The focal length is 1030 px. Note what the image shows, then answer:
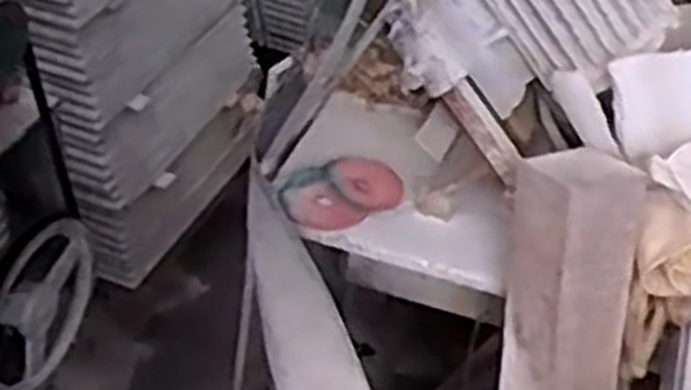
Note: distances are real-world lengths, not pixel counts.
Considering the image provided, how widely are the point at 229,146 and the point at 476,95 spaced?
72.9cm

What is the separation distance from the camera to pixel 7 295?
95.2cm

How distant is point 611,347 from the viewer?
888 millimetres

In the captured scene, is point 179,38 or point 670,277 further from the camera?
point 179,38

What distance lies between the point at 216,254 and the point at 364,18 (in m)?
0.88

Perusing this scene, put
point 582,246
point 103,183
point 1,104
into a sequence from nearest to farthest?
point 582,246, point 1,104, point 103,183

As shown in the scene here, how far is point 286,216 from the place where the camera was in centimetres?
100.8

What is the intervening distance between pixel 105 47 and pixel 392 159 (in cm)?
41.7

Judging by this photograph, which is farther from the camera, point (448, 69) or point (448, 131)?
point (448, 131)

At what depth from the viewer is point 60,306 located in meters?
1.06

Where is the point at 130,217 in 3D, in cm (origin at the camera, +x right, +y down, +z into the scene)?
(-30.1, 3.2, 144.4)

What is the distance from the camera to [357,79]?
1145mm

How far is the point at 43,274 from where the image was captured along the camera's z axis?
1015mm

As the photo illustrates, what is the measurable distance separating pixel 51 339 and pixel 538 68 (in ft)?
1.83

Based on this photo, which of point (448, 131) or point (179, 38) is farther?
point (179, 38)

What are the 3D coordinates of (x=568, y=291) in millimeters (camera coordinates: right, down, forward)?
(186, 81, 853)

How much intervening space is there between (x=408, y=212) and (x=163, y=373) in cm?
73.0

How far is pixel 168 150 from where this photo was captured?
4.850 feet

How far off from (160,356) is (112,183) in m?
0.36

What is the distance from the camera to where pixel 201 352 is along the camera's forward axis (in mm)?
1638

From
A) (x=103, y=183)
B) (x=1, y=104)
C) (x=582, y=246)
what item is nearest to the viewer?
(x=582, y=246)

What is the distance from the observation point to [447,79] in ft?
2.93

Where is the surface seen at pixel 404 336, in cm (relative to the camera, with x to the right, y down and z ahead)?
(9.4, 22.3, 162.5)
